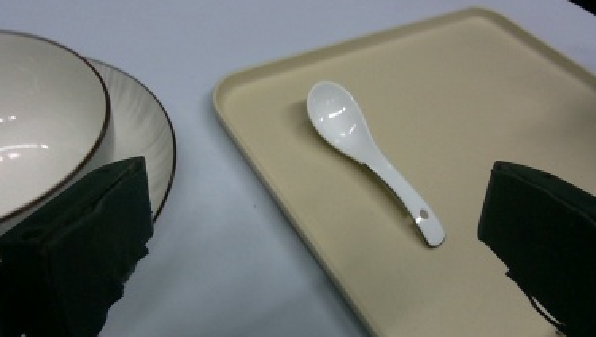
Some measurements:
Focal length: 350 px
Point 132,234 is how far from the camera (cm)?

Somewhere near 7.7 centimeters.

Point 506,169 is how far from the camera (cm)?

8.3 centimeters from the camera.

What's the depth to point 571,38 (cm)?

44.1 centimeters from the camera.

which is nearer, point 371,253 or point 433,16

Point 371,253.

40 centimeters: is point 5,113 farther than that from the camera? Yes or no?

No.

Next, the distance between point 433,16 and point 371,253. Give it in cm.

Approximately 32.7 centimeters.

